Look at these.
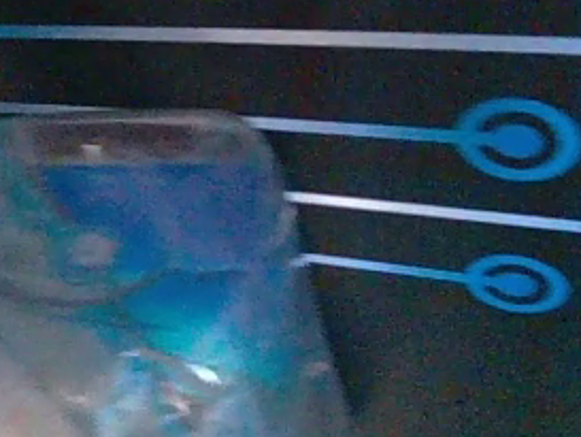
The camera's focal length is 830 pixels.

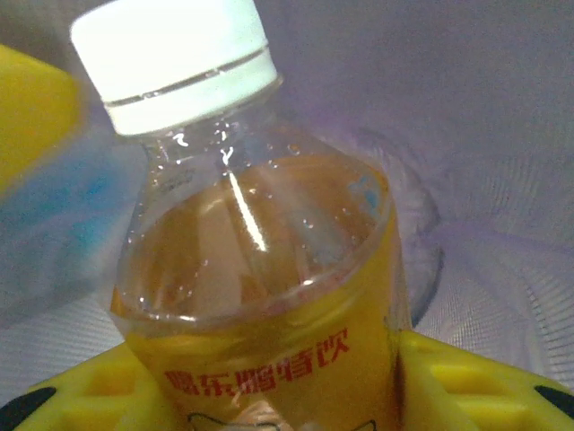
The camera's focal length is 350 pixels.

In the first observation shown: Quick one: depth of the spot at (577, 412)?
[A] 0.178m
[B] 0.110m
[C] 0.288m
A
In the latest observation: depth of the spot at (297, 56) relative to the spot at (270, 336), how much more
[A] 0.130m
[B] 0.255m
B
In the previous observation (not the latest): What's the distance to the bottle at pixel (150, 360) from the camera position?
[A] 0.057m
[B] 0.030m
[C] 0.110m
C
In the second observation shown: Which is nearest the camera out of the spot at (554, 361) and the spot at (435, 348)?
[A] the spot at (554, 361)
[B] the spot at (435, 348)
B
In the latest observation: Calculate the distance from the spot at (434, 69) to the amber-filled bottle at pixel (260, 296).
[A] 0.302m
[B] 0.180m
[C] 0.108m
A
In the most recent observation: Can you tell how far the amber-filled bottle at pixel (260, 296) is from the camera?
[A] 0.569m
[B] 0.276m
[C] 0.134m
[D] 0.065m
D
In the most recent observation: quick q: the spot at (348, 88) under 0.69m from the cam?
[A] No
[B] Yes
B
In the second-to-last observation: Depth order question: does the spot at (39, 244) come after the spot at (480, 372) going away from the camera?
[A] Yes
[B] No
B
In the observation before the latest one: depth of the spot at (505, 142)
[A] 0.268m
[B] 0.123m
B
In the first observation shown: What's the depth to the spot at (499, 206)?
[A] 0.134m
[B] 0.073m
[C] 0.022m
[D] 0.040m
A
